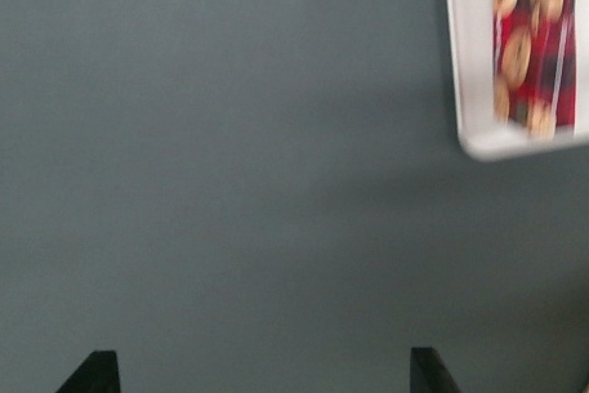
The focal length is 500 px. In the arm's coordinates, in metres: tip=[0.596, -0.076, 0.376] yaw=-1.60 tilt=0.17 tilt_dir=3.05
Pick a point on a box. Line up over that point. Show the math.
Box: pixel (532, 17)
Going straight down, the gripper lands at: (286, 120)
Error right in the image ≈ 0.223 m
Error up in the image ≈ 0.100 m
Image right, in the arm's axes = (cos(yaw), sin(yaw)) = (cos(-1.60), sin(-1.60)) = (-0.029, -1.000)
Image up, in the arm's axes = (-sin(yaw), cos(yaw)) = (1.000, -0.029)
Move = error right * image right + error up * image up = 0.223 * (-0.029, -1.000) + 0.100 * (1.000, -0.029) = (0.094, -0.226) m
Target = tip + move = (0.596, -0.076) + (0.094, -0.226) = (0.690, -0.302) m
Distance to move = sqrt(0.094^2 + (-0.226)^2) = 0.245 m
Lined up before moving (within 0.02 m)? 0.245 >= 0.02, so no
